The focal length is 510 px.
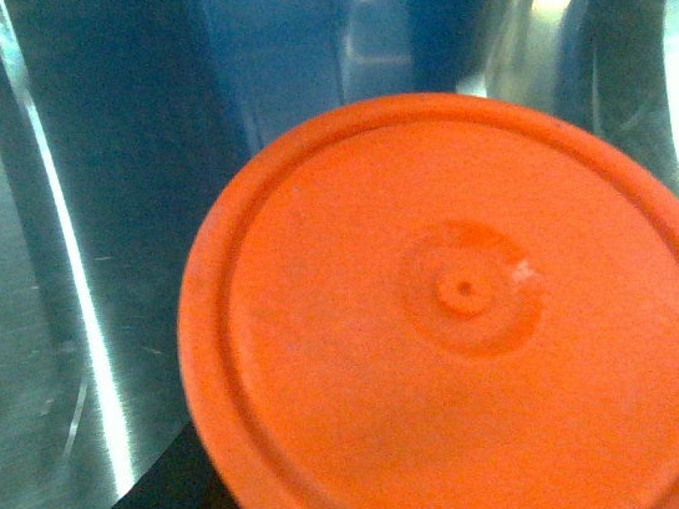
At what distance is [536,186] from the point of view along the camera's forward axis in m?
0.06

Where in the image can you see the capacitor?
(462, 314)

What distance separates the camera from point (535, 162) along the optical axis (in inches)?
2.50

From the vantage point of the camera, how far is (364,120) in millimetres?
63

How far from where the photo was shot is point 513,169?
0.06 m

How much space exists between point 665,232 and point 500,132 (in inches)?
0.94

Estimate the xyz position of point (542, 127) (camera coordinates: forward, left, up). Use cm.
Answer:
(6.4, -2.6, 1.6)

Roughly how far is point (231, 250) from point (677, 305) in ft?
0.18

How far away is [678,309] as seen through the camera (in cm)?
6.1

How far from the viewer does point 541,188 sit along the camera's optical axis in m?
0.06

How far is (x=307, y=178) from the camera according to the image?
0.06 m

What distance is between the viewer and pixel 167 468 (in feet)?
0.22

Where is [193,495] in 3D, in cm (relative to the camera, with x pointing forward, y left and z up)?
(6.3, 1.8, -3.0)
